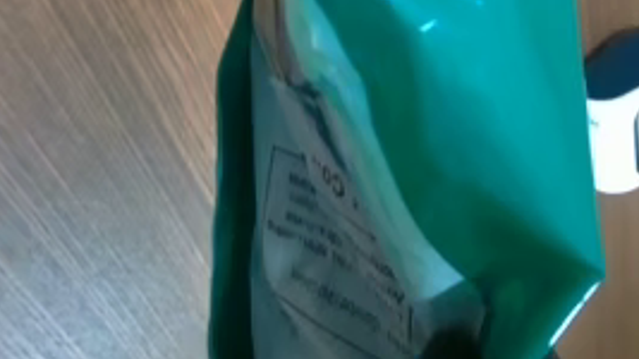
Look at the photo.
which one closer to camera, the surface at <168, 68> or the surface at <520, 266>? The surface at <520, 266>, by the look of it.
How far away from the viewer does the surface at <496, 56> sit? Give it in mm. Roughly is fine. Looks like 78 mm.
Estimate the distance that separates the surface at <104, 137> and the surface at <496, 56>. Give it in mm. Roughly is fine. About 284 mm, straight-line.
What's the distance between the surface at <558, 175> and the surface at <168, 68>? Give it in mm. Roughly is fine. ~285 mm
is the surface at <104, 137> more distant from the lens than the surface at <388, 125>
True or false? True.
